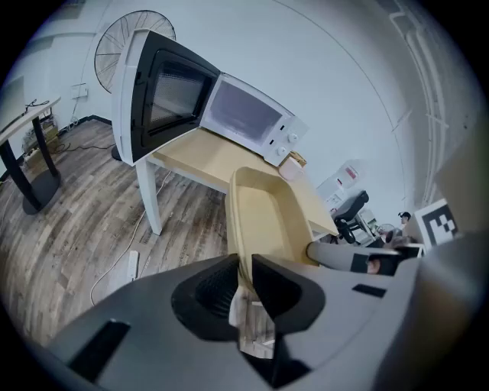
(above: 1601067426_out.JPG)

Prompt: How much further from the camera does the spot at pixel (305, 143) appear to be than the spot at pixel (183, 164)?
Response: 88.0 cm

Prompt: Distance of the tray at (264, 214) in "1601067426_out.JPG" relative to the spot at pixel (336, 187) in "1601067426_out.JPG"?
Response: 165.0 cm

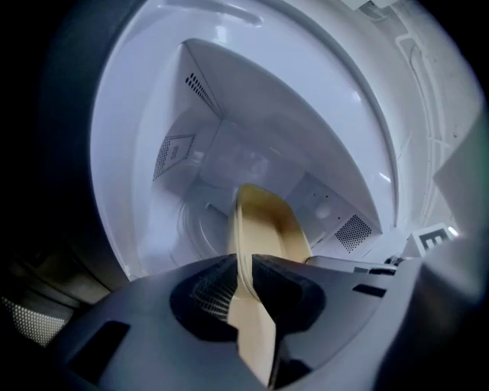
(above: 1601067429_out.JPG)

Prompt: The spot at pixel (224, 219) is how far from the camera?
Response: 21.8 cm

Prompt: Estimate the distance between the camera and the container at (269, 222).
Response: 19.0 cm

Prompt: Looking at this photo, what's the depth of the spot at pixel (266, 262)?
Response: 8.5 cm

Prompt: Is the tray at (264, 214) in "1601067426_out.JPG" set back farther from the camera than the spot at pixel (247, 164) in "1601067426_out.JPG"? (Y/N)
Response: N

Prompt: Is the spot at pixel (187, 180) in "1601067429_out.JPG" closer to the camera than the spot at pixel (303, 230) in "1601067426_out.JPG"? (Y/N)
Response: N

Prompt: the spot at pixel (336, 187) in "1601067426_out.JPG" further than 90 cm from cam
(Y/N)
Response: Y

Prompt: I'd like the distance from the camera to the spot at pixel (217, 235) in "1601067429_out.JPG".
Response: 17.8 cm

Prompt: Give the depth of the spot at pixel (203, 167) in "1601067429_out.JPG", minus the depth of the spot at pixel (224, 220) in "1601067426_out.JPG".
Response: -82.2 cm

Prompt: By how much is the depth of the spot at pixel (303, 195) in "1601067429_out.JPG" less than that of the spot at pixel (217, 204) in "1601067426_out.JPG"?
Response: 87.3 cm

